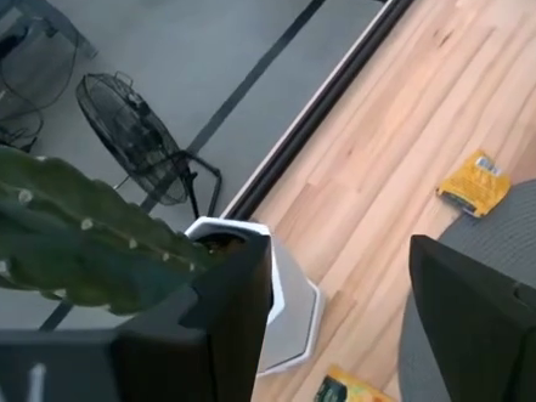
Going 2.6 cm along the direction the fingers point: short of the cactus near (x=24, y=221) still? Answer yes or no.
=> yes
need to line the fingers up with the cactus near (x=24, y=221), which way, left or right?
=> left
